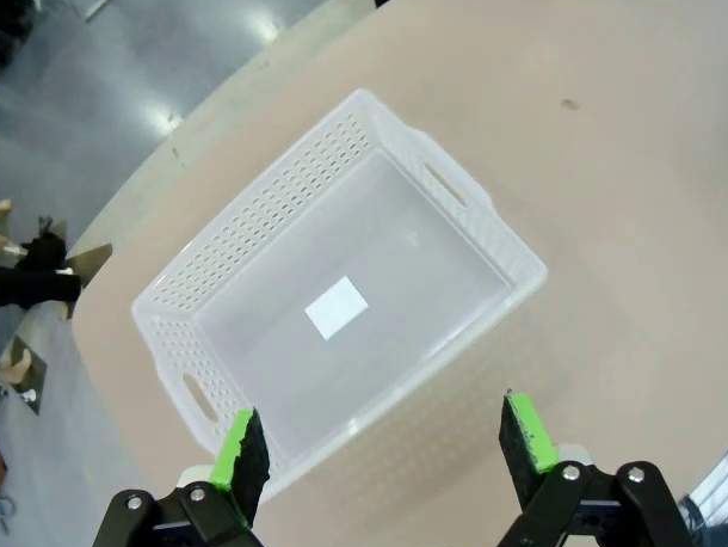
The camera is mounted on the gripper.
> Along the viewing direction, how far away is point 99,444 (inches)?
about 55.5 in
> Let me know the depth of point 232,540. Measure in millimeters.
about 76 mm
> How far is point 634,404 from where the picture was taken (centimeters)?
about 30.7 cm
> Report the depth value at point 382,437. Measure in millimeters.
about 358 mm
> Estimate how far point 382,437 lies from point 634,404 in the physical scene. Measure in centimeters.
about 22.3 cm
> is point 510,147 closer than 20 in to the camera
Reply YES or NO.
YES
